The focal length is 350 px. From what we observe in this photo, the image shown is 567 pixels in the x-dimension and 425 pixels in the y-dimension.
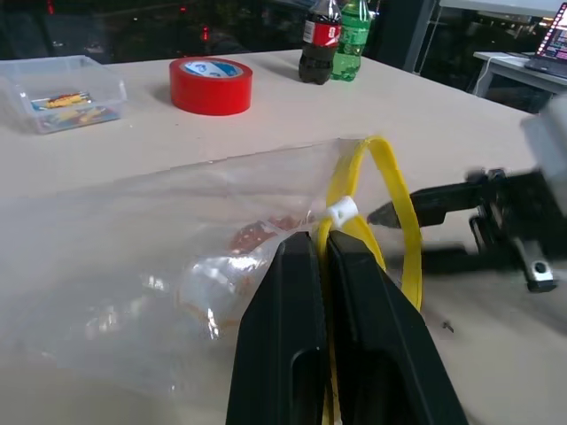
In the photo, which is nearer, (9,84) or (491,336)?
(491,336)

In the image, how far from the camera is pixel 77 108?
14.01 inches

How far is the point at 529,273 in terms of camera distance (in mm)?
187

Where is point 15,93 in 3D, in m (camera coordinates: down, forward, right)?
(-0.125, 0.349, -0.274)

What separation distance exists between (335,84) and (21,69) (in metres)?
0.450

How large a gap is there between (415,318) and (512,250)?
16.5 cm

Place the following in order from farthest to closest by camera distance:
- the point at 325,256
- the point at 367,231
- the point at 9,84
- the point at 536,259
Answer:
1. the point at 9,84
2. the point at 536,259
3. the point at 367,231
4. the point at 325,256

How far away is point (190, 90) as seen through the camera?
0.425m

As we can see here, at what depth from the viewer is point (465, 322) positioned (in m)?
0.218

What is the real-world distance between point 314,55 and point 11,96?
1.345 feet

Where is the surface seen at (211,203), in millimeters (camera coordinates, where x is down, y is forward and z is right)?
(-10, 279, -58)

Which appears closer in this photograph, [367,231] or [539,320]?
[367,231]

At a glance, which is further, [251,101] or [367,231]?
[251,101]

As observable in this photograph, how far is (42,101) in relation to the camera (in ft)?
1.253

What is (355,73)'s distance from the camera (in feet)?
2.062

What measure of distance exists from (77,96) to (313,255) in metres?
0.435

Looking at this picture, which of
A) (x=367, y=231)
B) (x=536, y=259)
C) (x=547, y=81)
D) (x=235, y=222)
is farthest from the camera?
(x=547, y=81)

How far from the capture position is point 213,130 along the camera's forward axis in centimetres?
40.4

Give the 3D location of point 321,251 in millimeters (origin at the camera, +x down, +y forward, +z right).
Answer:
(9, 86, 9)

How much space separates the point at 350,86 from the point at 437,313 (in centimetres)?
48.8

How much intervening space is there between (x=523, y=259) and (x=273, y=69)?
0.555 metres

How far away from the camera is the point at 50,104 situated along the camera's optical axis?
14.80 inches

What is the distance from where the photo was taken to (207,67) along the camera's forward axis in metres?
0.462
